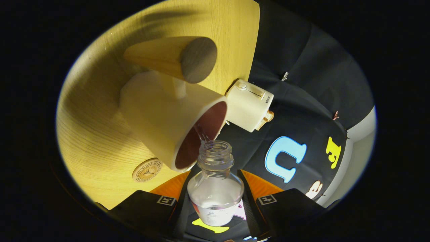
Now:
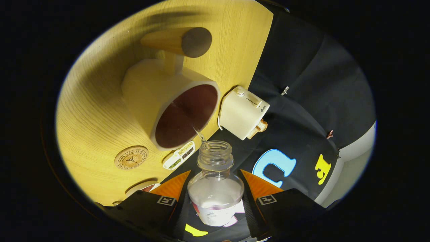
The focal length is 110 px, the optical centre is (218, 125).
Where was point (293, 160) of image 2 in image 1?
[304, 146]
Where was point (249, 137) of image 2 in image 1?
[257, 128]
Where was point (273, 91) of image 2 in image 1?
[273, 78]
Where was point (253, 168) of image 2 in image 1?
[265, 158]
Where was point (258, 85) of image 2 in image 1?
[257, 74]
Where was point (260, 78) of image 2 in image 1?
[258, 67]
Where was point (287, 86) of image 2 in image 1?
[286, 72]
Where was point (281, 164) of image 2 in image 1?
[292, 150]
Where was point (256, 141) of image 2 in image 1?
[264, 130]
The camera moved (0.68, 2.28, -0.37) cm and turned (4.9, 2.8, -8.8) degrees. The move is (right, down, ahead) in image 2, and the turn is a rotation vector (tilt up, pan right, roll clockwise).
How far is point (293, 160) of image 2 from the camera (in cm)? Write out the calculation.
Same point in image 1: (304, 146)
Lens distortion: too large to triangulate
Depth ≈ 60.8 cm
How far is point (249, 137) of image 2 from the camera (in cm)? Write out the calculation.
Same point in image 1: (257, 128)
Lens distortion: small
Without the rotation = (257, 128) rotated by (-4.9, -2.8, 8.8) degrees = (250, 143)
Disparity in y = 143 − 137 = 6 px, too small to triangulate
Depth ≈ 47.7 cm
